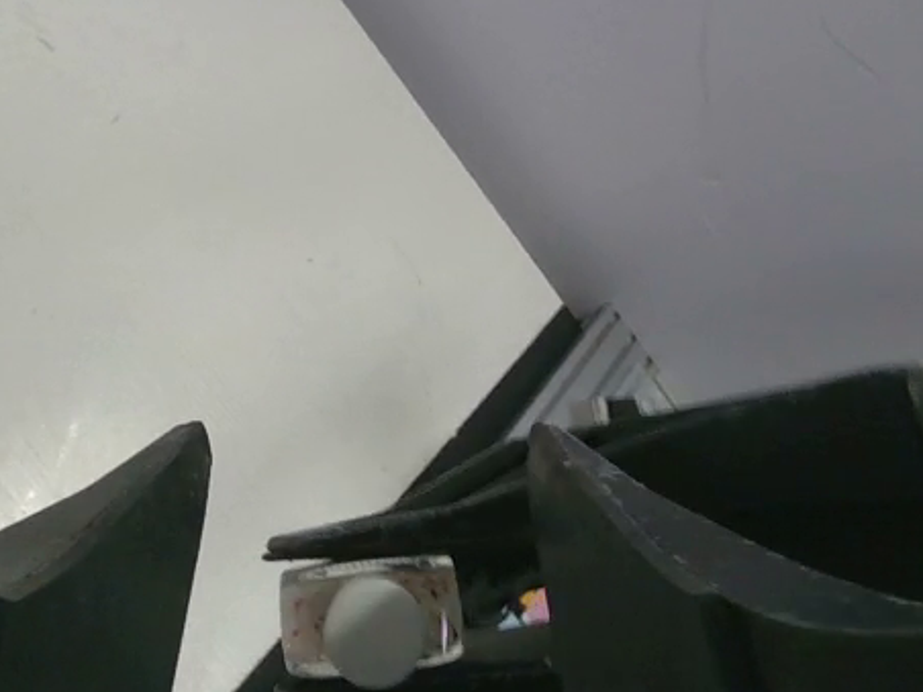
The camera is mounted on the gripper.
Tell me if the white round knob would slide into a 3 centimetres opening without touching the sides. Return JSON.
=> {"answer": true}
